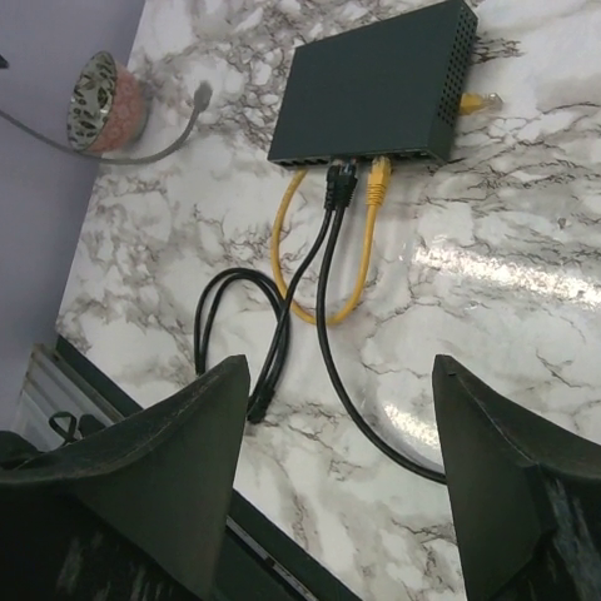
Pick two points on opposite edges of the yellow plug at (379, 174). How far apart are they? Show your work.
Actual size ≈ 3.4 cm
Edge pixels: (372, 205), (384, 156)
Size in pixels = sqrt((384 - 372)^2 + (205 - 156)^2) = 50 px
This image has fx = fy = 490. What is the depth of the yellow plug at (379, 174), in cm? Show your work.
Depth = focal length * actual size / size in pixels = 490 * 3.4 / 50 = 33.3 cm
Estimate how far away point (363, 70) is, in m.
0.35
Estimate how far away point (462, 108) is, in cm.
32.1
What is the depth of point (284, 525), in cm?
37.8
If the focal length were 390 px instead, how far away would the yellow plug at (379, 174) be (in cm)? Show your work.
Depth = focal length * actual size / size in pixels = 390 * 3.4 / 50 = 26.5 cm
